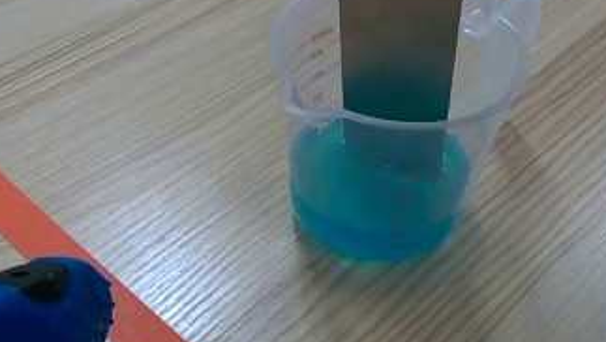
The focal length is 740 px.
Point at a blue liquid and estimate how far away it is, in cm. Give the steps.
Pixel: (374, 209)
Endpoints: (291, 182), (460, 203)
Apparent size = √((460 - 291)² + (203 - 182)²) = 170 px
Real size ≈ 6.9 cm
Depth = focal length × real size / apparent size = 740 × 6.9 / 170 = 30.0 cm
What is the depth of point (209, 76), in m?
0.38
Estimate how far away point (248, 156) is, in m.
0.35
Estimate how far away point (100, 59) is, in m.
0.39
